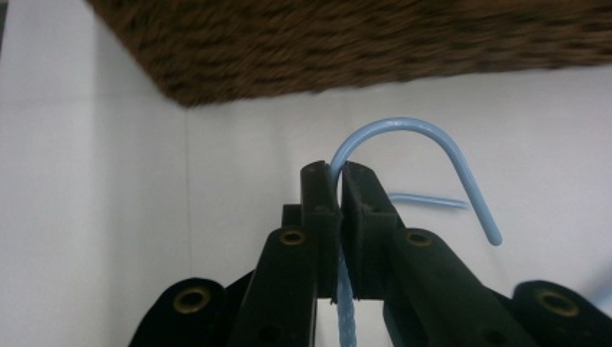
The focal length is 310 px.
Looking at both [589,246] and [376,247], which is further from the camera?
[589,246]

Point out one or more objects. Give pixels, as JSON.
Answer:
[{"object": "blue hanger", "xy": [451, 149]}]

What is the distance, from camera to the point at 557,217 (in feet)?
0.556

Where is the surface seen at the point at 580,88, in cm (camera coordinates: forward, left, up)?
(19.4, -17.1, 5.2)

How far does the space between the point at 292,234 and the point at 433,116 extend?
0.480ft

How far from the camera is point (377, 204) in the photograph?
0.258 feet

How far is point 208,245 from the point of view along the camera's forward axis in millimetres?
158

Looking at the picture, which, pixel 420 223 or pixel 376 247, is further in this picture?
pixel 420 223

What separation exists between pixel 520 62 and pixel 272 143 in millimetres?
154

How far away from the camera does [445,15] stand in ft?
0.456

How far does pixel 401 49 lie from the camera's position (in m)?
0.159

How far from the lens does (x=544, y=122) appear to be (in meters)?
0.186

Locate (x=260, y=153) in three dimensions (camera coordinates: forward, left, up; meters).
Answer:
(0.173, 0.025, 0.010)

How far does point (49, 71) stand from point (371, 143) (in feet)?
0.625

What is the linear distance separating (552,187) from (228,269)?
0.182 metres

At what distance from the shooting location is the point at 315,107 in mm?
182

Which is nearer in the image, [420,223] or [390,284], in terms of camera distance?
[390,284]

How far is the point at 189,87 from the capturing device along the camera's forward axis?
16.2cm
